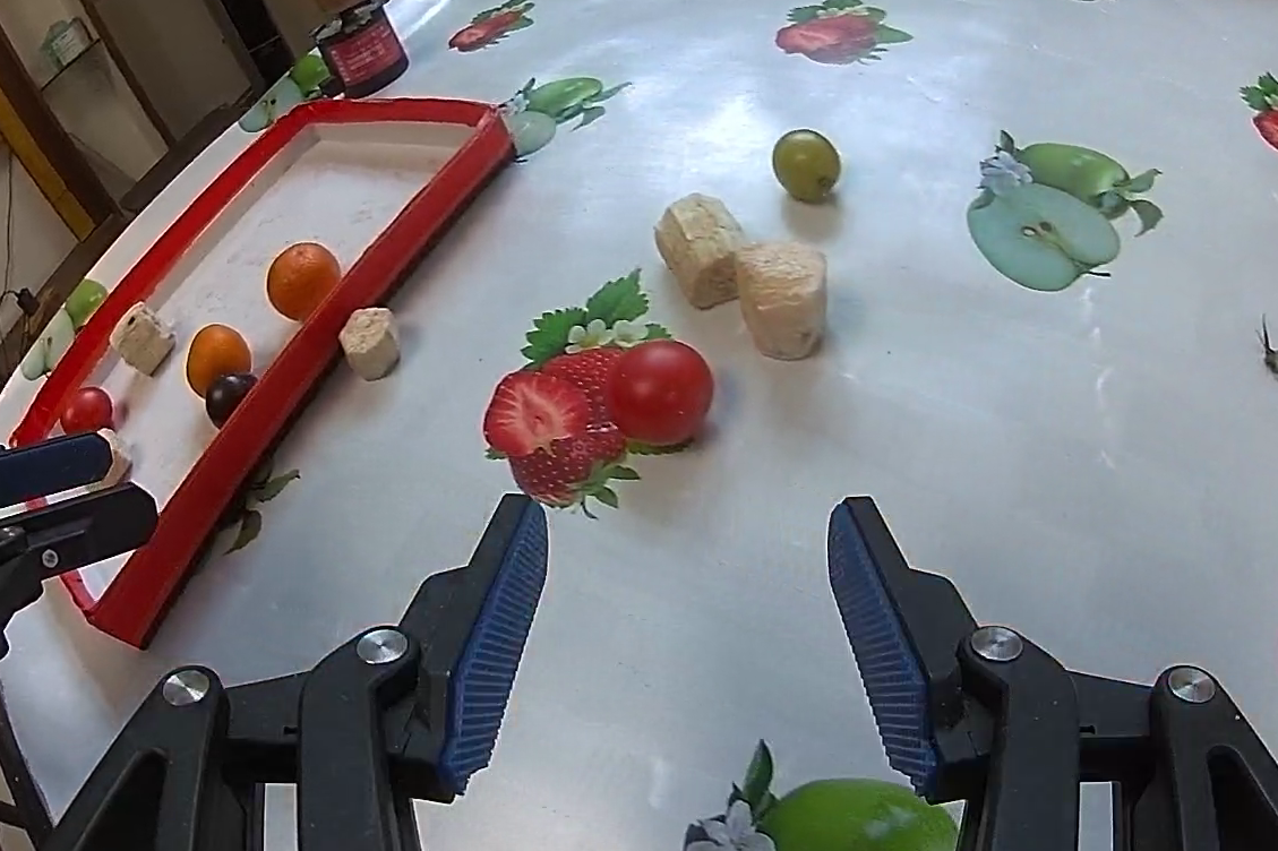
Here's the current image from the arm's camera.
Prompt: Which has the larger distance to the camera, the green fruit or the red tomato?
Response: I'd go with the green fruit.

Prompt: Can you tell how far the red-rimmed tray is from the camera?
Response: Somewhere near 28.8 cm.

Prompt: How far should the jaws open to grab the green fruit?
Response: 2.8 cm or so.

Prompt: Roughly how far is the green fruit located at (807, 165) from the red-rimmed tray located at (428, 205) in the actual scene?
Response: roughly 16.2 cm

